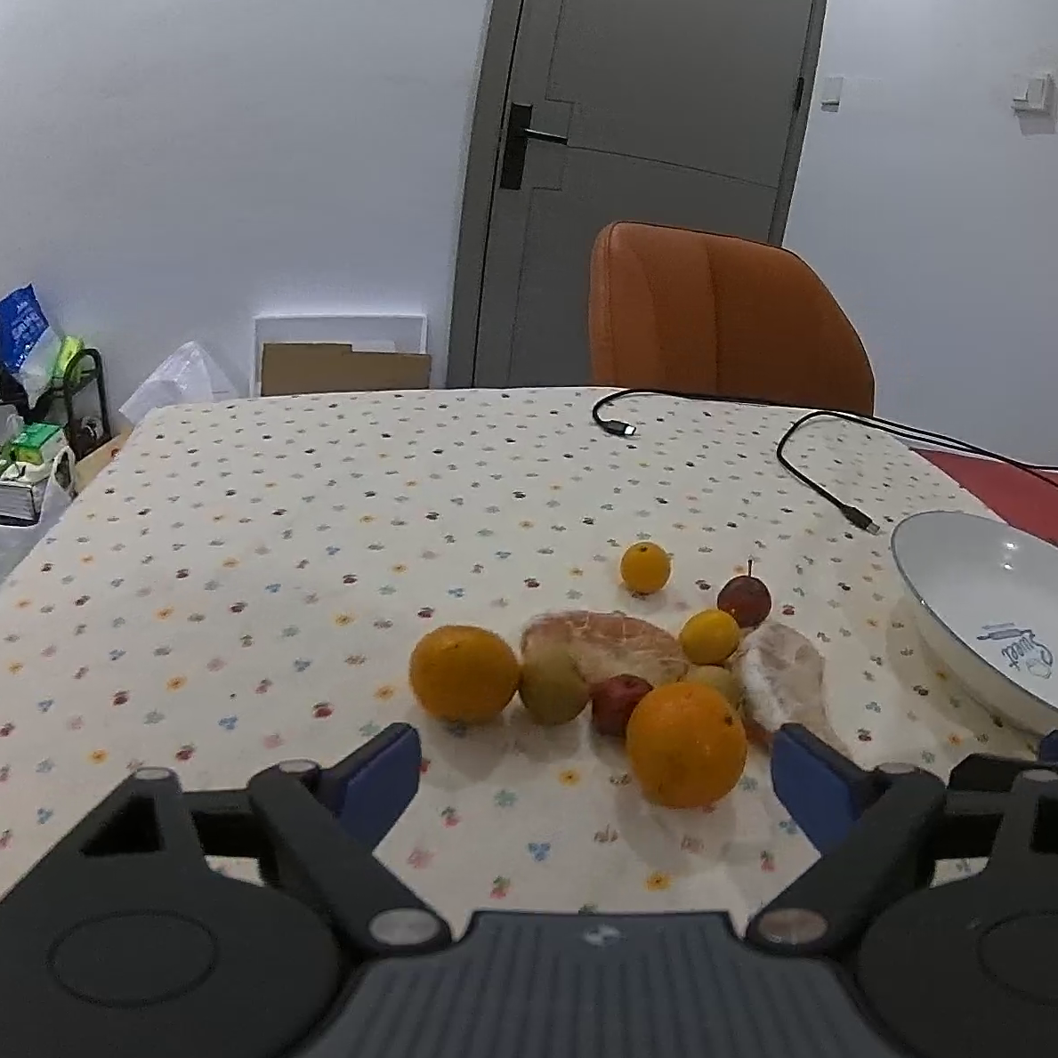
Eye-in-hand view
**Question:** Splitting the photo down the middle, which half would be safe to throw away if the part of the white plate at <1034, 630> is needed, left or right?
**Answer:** Left.

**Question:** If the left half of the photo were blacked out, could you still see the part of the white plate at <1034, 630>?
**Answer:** Yes.

